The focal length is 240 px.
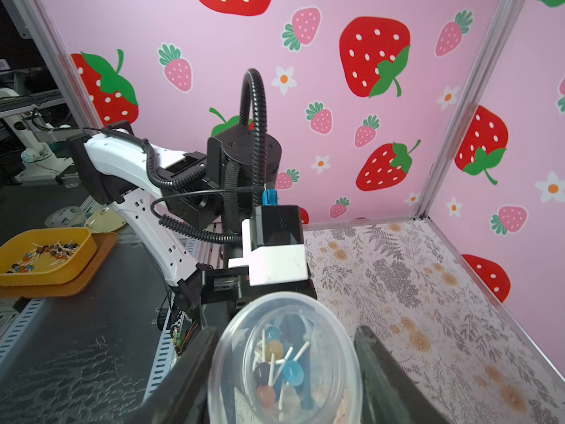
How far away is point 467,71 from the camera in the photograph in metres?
0.633

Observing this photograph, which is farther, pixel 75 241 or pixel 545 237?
pixel 75 241

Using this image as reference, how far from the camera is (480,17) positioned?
0.562 metres

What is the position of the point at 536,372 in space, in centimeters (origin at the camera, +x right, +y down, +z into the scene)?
(54.0, 31.7, 50.5)

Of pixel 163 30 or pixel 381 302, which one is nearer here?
pixel 163 30

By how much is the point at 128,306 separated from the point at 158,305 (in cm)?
7.8

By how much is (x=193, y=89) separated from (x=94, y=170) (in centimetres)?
32.8

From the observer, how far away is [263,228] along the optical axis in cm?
15.2

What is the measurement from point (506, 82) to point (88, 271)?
3.974ft

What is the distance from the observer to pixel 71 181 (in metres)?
1.086

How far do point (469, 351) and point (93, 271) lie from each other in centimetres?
99.2

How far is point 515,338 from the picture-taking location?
0.556 m

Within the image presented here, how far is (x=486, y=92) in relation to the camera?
0.631 meters

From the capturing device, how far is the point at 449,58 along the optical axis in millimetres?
609

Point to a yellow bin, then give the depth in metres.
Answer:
(36,252), 0.747 metres

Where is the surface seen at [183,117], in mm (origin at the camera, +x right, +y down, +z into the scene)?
(-264, -236, 631)

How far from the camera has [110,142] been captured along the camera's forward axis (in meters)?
0.343

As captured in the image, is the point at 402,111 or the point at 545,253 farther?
the point at 402,111
